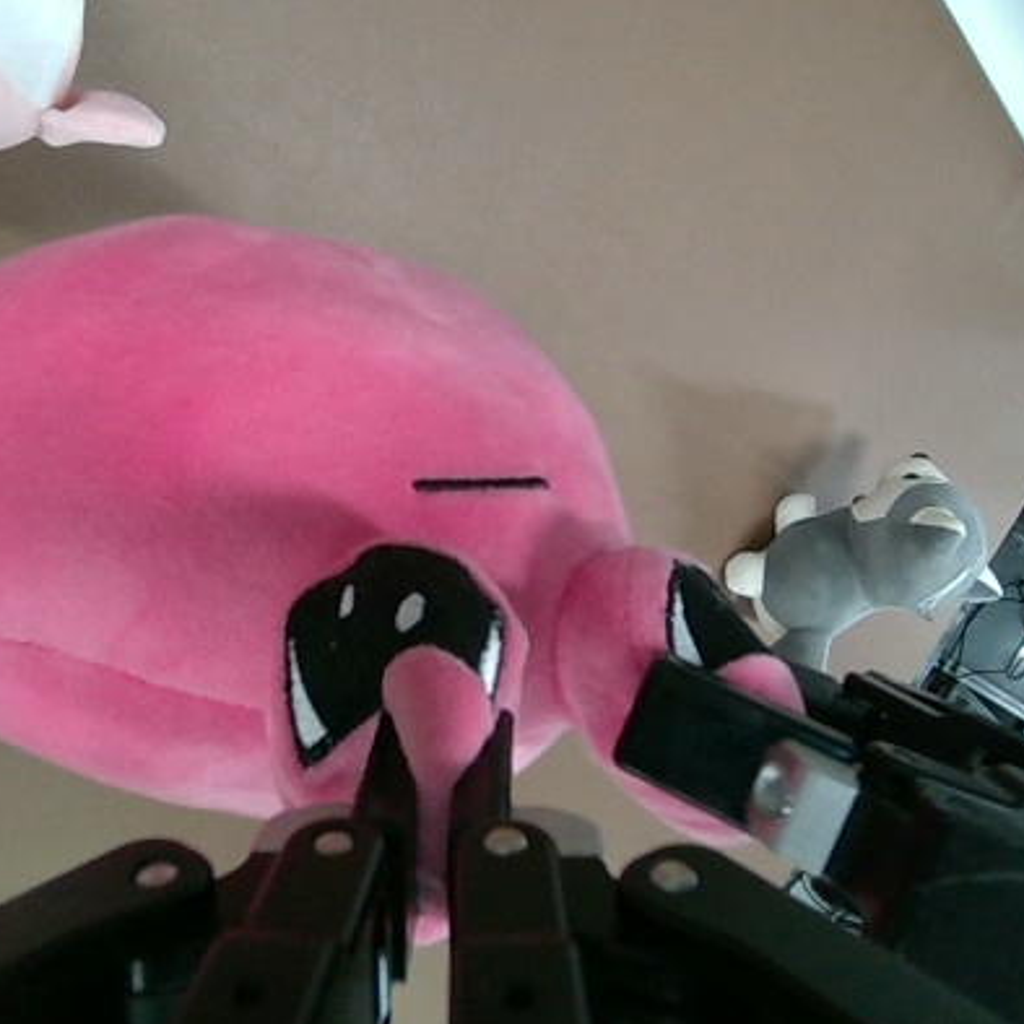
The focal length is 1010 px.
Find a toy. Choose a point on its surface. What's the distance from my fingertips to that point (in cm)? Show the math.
Where the fingertips would meet: at (443, 805), depth: about 16.4 cm
Toy: at (905, 544), depth: about 76.1 cm
Forward = object depth - fingertip depth = 76.1 - 16.4 = 59.7 cm
Right of the fingertips: about 31.2 cm
Down from the fingertips: about 2.9 cm
Total distance = sqrt(forward^2 + right^2 + down^2) = sqrt(59.7^2 + 31.2^2 + 2.9^2) = 67.4 cm
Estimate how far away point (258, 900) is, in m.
0.104
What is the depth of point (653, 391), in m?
0.743
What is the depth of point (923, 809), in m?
0.177
